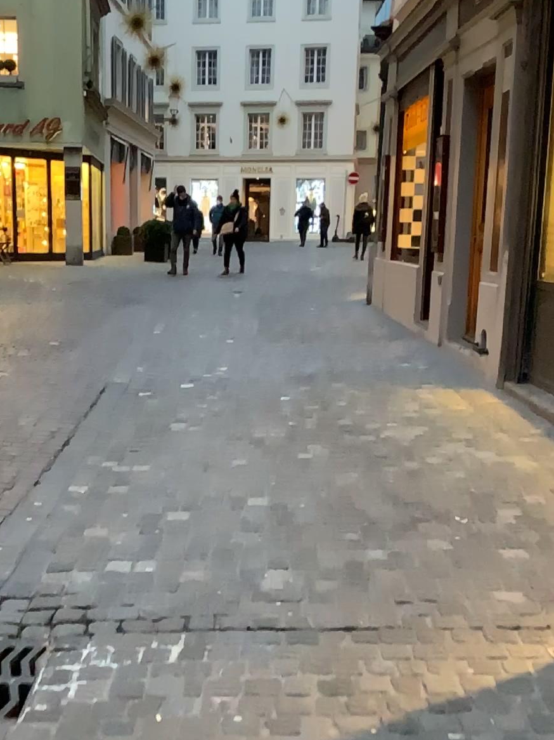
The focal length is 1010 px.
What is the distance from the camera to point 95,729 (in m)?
2.43

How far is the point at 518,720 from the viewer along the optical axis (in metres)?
2.51

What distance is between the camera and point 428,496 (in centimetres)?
445

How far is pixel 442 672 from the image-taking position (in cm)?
277

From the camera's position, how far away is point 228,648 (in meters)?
2.92

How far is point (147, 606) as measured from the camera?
3246mm

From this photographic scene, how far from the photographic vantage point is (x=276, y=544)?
3847 millimetres

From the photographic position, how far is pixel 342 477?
4.74 metres

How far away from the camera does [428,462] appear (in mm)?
4996
